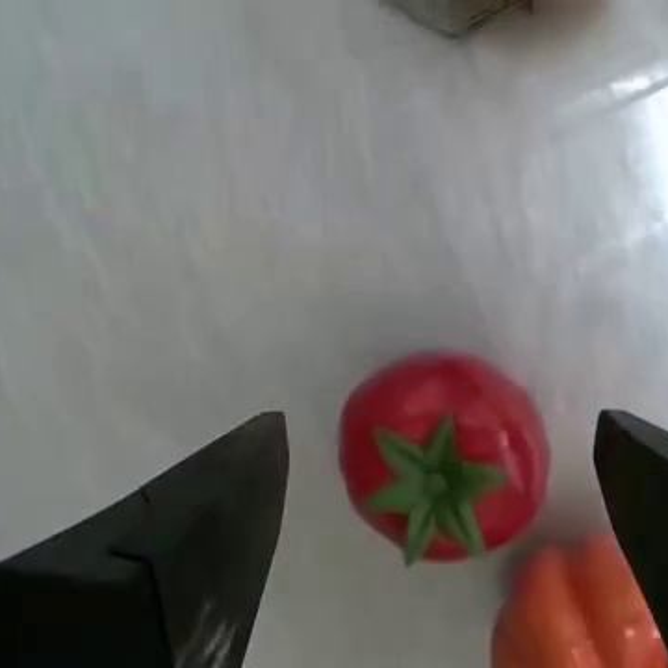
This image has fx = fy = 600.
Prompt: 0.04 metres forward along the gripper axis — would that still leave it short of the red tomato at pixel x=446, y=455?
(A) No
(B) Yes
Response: (B)

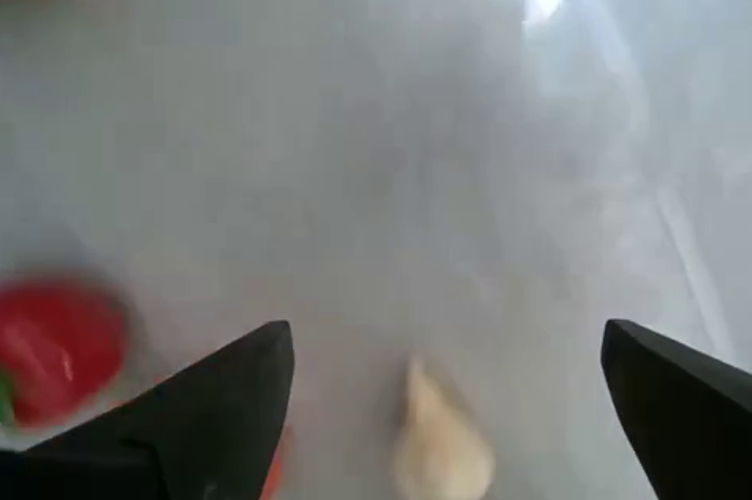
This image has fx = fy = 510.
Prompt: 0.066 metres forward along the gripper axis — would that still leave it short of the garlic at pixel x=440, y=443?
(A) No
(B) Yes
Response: (B)

